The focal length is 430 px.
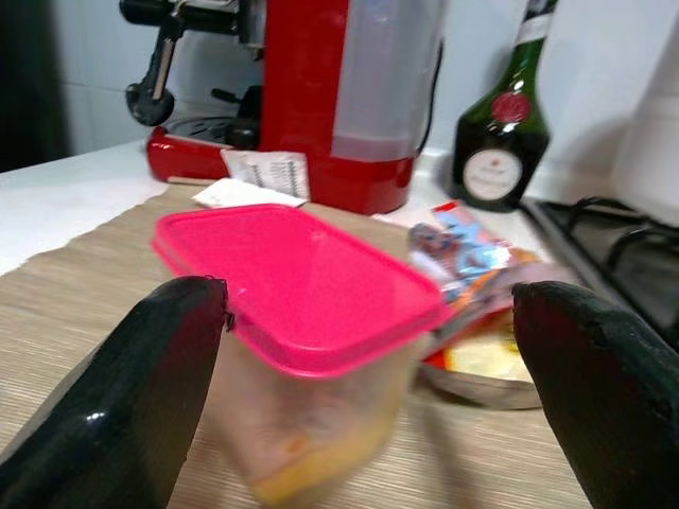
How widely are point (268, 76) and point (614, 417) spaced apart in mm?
351

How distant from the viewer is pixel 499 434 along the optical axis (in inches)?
6.52

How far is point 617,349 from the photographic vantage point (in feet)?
0.215

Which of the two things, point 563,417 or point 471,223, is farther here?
point 471,223

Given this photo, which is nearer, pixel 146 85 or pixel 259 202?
pixel 259 202

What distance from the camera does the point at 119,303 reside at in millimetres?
211

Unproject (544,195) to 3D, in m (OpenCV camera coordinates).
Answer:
(0.257, -0.069, 0.530)

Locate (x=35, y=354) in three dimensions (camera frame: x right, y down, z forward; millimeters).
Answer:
(-121, 41, 170)

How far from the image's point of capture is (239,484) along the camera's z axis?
13.0 centimetres

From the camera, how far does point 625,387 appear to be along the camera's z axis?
0.208 ft

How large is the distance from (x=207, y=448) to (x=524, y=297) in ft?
0.355

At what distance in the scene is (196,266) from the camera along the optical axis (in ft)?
0.415

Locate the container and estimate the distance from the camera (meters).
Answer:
(309, 285), 0.132 meters

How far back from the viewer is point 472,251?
0.215 meters

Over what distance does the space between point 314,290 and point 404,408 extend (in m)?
0.074

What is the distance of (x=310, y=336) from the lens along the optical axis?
0.107 m

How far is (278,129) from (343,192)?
77 mm

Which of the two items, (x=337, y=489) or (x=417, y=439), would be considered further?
(x=417, y=439)
